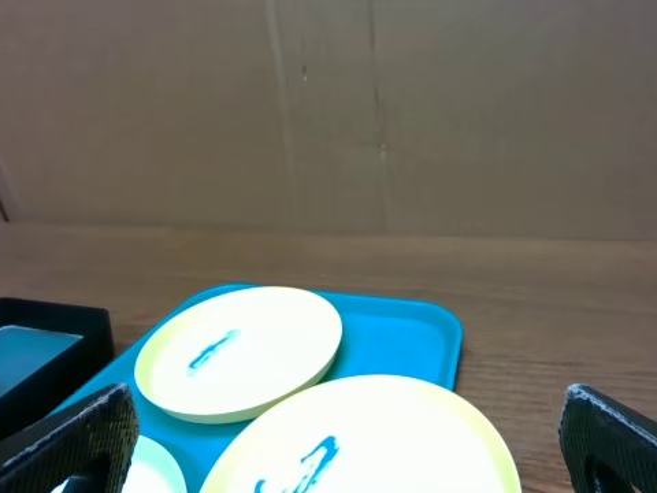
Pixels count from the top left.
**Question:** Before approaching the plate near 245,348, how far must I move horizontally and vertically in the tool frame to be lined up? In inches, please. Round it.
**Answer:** left: 4 and down: 8

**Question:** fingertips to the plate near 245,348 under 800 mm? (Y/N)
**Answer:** Y

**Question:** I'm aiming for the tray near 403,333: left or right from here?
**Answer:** right

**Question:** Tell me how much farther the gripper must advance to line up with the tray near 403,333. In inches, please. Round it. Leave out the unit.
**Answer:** 11

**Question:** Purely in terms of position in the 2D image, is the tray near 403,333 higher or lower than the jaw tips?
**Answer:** higher

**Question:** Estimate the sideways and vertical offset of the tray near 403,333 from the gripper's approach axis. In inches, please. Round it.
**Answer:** right: 2 and down: 7

